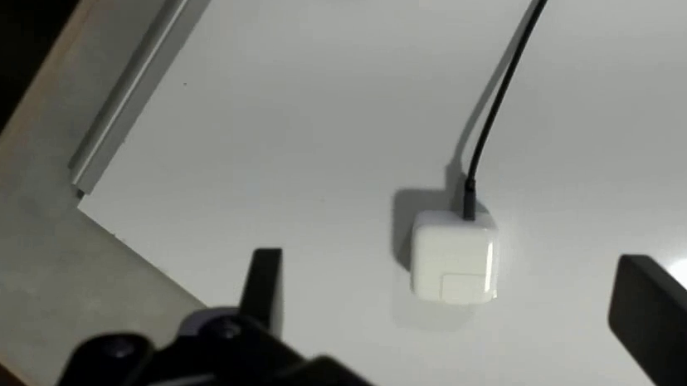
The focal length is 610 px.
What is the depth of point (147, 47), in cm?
34.5
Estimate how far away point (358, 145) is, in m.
0.348
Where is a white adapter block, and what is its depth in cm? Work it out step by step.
Position in the image: (451, 242)
Opposite edges: (452, 303), (456, 215)
Span in pixels = √((456 − 452)² + (303 − 215)²) = 88 px
Actual span ≈ 4.8 cm
Distance = focal length × actual span ÷ span in pixels = 610 × 4.8 ÷ 88 = 33.3 cm
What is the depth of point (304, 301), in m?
0.383
